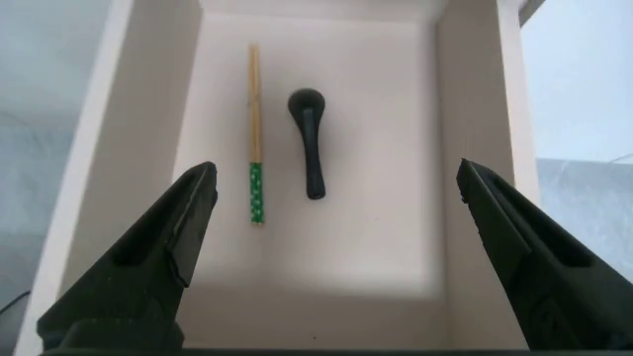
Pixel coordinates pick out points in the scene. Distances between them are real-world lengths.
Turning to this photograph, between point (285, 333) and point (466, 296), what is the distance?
204 millimetres

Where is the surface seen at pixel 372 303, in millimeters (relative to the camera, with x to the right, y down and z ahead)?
(68, 145, 375)

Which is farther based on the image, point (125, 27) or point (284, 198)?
point (284, 198)

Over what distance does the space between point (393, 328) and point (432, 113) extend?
0.27 m

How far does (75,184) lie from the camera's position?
24.8cm

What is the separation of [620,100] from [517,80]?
0.743 ft

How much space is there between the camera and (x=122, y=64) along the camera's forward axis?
11.18 inches

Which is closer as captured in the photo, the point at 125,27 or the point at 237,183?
the point at 125,27

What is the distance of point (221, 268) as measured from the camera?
378 millimetres

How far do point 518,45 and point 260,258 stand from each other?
0.35m

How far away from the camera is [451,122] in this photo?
390 mm

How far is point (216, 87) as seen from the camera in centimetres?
41.4

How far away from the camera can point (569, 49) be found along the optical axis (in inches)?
12.35

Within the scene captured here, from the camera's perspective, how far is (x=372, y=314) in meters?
0.37

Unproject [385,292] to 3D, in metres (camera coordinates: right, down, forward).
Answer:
(0.083, 0.133, 0.377)

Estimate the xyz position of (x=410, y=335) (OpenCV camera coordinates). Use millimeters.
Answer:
(111, 181, 369)

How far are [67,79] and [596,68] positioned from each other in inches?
25.30

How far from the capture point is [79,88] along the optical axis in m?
0.46

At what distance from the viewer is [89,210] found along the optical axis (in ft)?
0.84

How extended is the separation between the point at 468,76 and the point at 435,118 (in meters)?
0.07

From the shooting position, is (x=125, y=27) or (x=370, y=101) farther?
(x=370, y=101)
